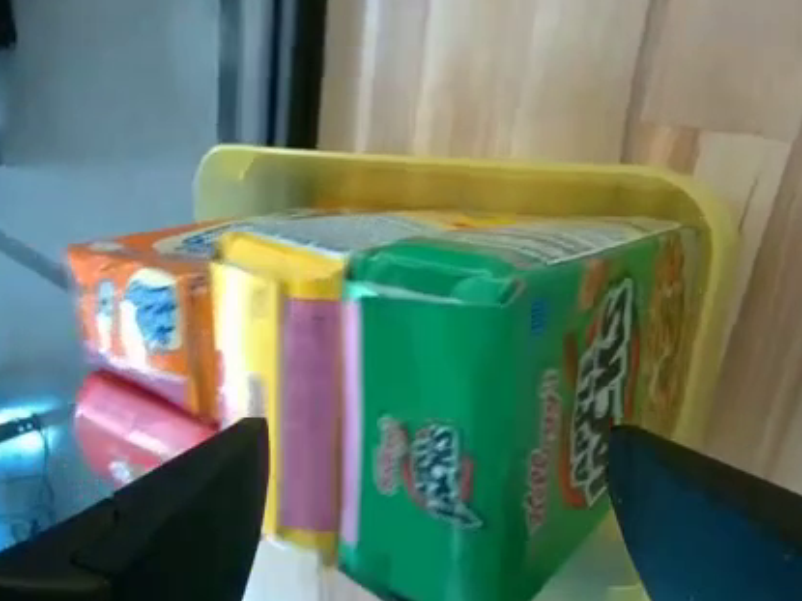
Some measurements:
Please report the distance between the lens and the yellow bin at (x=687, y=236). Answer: approximately 7 inches
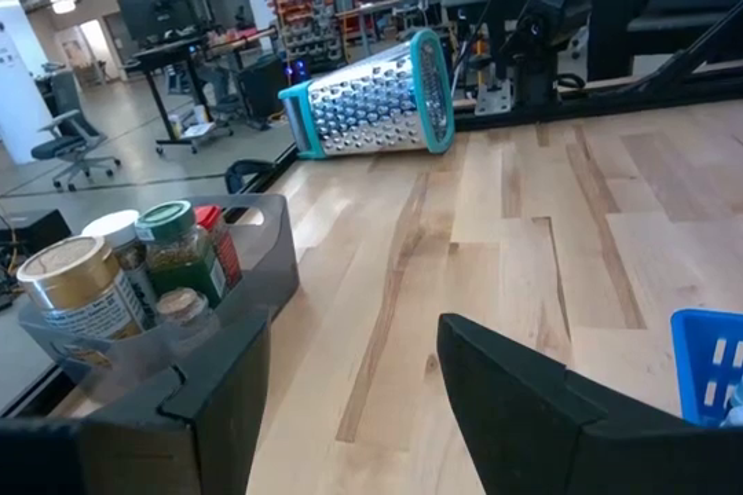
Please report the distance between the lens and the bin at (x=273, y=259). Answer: approximately 14 inches
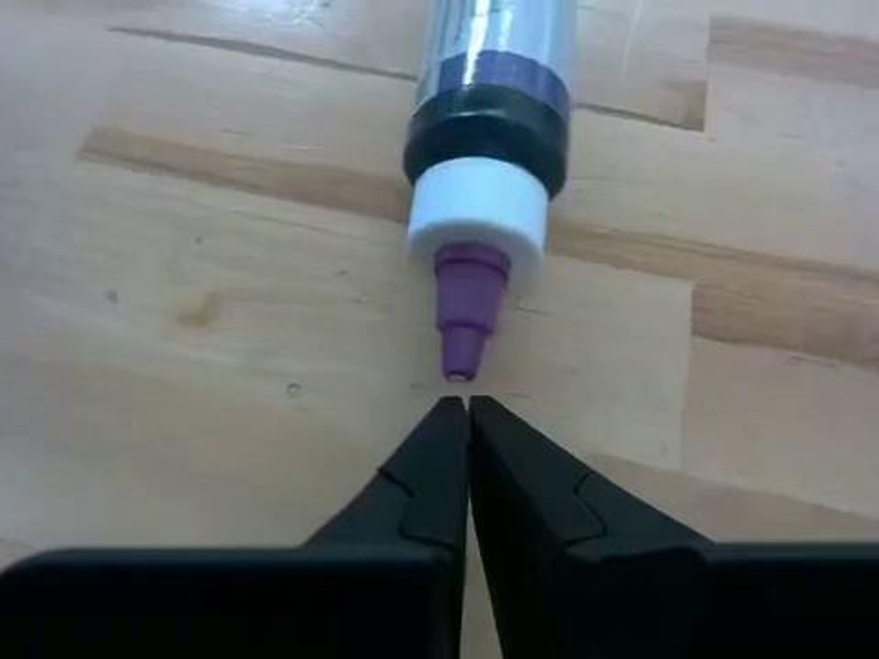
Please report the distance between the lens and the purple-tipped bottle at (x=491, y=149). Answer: approximately 4 inches
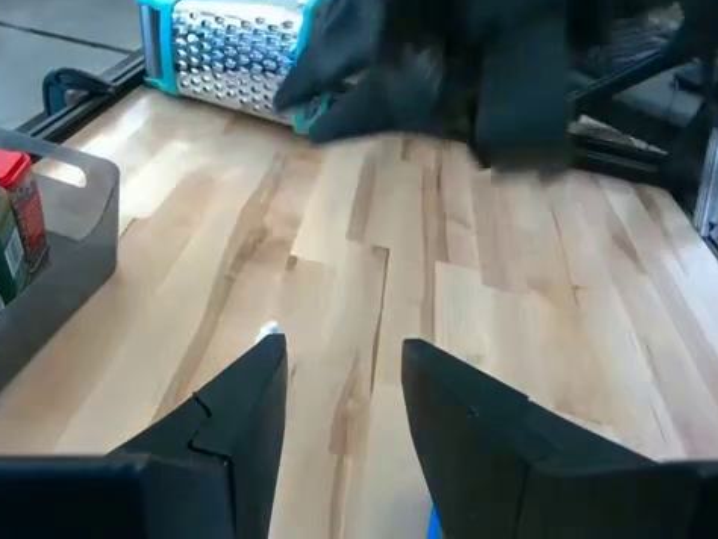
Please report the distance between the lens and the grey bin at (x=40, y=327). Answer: approximately 12 inches
